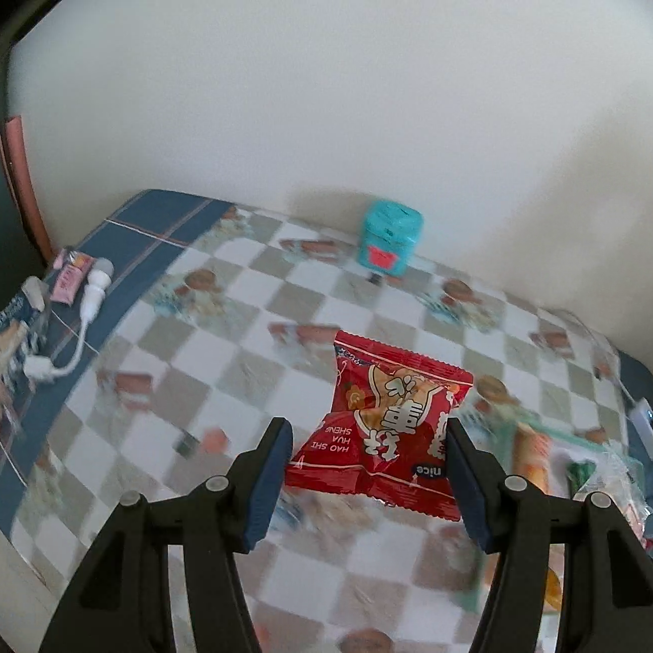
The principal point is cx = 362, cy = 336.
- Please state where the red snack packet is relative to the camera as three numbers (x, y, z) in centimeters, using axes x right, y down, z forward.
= 0.9, 3.0, 10.4
